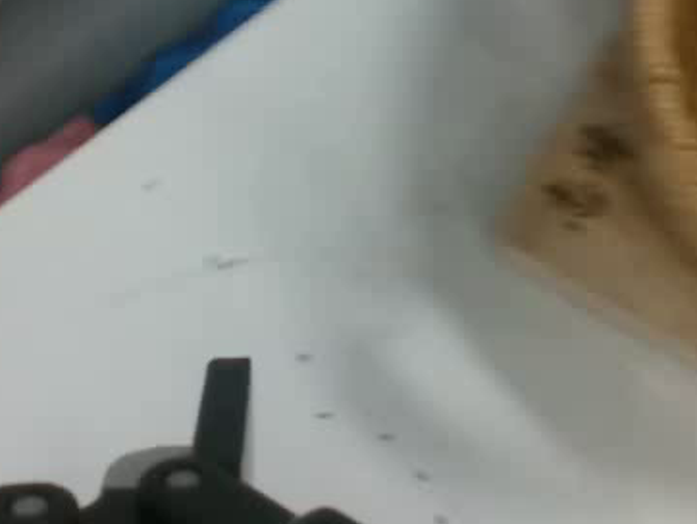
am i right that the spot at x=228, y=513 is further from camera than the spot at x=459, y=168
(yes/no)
no
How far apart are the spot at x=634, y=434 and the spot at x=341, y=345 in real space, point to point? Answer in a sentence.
The Euclidean distance from the spot at x=634, y=434 to the spot at x=341, y=345 measures 8.7 centimetres.
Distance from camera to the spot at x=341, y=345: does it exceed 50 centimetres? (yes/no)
no
